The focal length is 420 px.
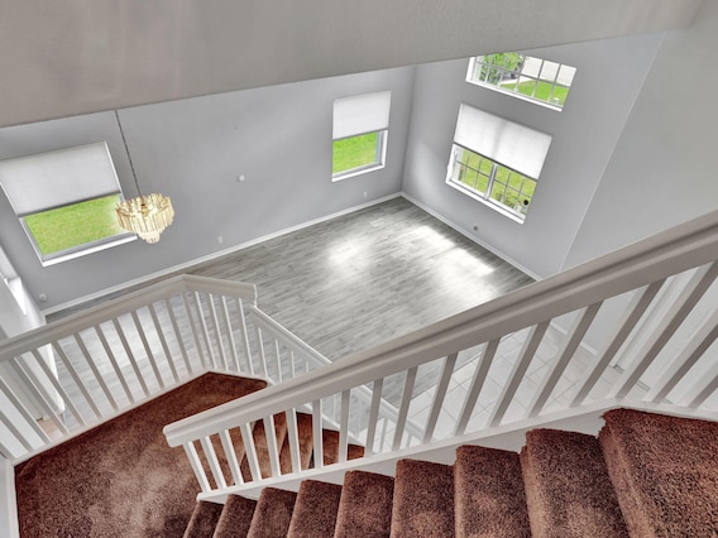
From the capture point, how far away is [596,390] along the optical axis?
3.80 m

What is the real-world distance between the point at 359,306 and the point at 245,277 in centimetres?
169

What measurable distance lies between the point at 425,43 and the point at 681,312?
1.55 meters

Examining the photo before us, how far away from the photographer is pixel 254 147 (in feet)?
19.1

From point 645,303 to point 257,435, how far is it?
2.55 m

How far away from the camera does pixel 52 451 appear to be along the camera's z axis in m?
2.50

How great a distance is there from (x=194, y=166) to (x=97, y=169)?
109cm

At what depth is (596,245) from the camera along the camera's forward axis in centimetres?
434

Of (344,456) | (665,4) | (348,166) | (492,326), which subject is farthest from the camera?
(348,166)

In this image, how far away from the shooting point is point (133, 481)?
2.42 meters

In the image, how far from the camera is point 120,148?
477 centimetres

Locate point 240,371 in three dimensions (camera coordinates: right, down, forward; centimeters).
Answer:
(-88, 77, 313)

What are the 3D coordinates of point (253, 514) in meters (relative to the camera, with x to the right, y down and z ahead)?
(-0.52, 1.23, 2.08)

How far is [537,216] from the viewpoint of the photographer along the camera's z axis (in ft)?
18.8

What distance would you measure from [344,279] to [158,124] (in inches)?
119

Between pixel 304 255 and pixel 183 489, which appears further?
pixel 304 255

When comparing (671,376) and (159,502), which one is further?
(159,502)

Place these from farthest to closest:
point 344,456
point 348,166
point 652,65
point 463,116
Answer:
point 348,166
point 463,116
point 652,65
point 344,456

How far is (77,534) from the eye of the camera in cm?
219

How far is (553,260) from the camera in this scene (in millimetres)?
5716

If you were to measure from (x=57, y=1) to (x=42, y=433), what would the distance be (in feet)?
7.47

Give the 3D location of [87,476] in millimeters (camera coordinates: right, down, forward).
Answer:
(-1565, 1201, 2423)

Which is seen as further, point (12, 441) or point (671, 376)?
point (12, 441)
